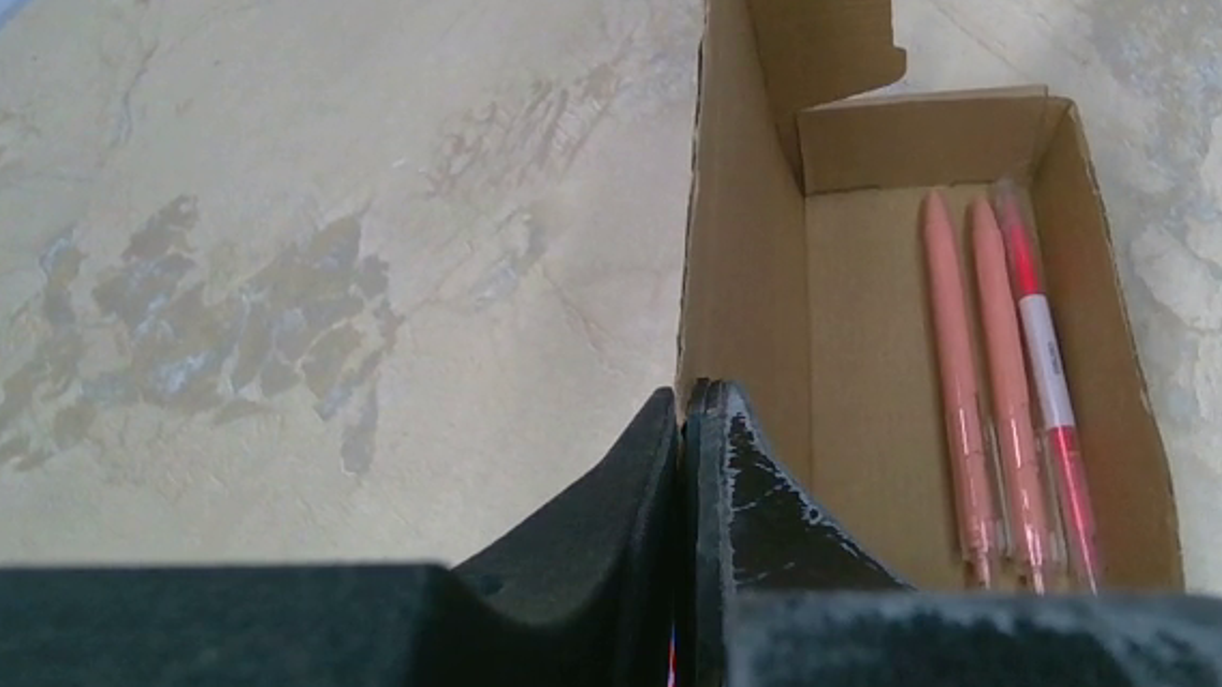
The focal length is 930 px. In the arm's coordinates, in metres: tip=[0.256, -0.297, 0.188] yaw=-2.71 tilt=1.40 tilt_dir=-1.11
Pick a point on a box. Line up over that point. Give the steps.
Box: at (821, 162)
Spot straight below the gripper: (814, 605)
Error right in the picture ~ 0.011 m
Error up in the picture ~ 0.153 m
Picture right, in the arm's axes = (cos(yaw), sin(yaw)) = (cos(-2.71), sin(-2.71)) = (-0.908, -0.418)
Picture up, in the arm's axes = (-sin(yaw), cos(yaw)) = (0.418, -0.908)
Move = error right * picture right + error up * picture up = 0.011 * (-0.908, -0.418) + 0.153 * (0.418, -0.908) = (0.054, -0.144) m
Goal = tip + move = (0.256, -0.297) + (0.054, -0.144) = (0.310, -0.441) m
Distance to move = sqrt(0.054**2 + (-0.144)**2) = 0.154 m
Lined up to begin with (within 0.02 m)? 0.154 >= 0.02, so no
